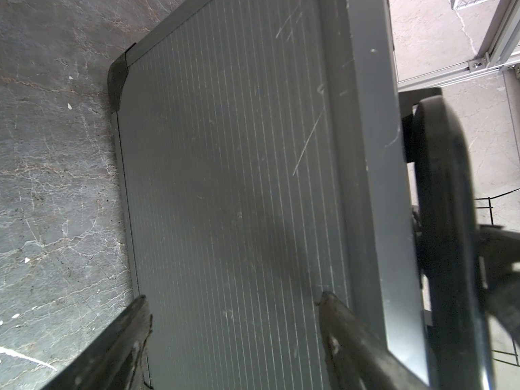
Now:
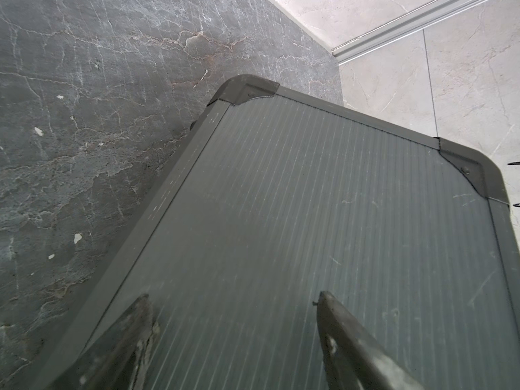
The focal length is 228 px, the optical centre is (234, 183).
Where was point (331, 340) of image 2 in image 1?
on the gripper
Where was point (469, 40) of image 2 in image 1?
hidden
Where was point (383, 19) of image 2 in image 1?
hidden
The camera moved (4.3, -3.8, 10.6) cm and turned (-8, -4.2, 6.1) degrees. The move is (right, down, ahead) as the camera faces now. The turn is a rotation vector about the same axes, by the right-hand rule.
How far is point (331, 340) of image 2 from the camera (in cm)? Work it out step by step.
Match in image 1: it moves with the camera, so can't triangulate
Estimated depth ≈ 7.7 cm
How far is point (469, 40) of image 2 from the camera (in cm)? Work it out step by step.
Match in image 1: hidden, so can't triangulate
Estimated depth ≈ 48.1 cm
